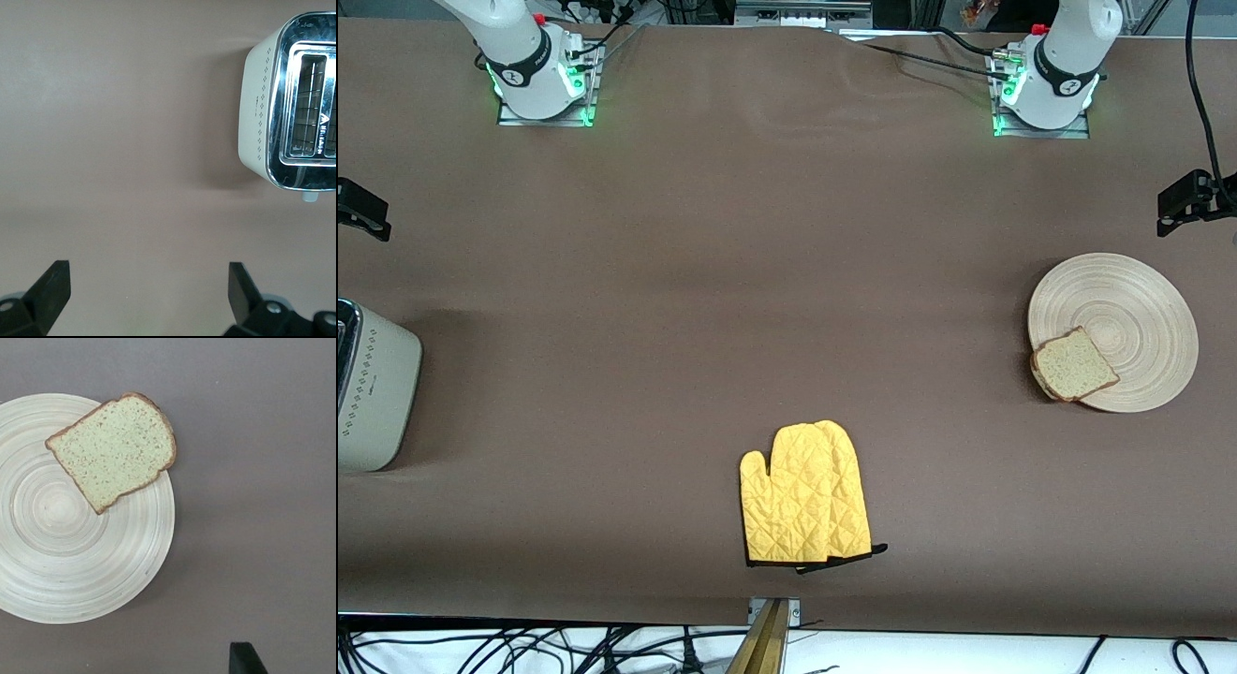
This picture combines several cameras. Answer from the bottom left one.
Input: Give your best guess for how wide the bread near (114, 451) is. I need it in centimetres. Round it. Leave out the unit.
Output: 14
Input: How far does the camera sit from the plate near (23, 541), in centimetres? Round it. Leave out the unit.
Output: 57
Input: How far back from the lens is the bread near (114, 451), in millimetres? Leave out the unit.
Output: 507
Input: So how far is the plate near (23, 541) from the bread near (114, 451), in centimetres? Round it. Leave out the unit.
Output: 18
